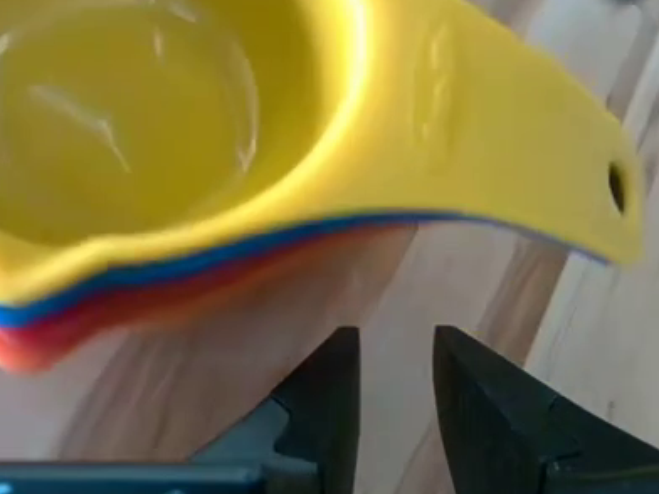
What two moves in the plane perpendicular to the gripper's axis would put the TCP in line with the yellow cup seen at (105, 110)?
58 mm left, 47 mm up
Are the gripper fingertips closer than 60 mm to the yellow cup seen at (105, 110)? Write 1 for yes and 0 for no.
0
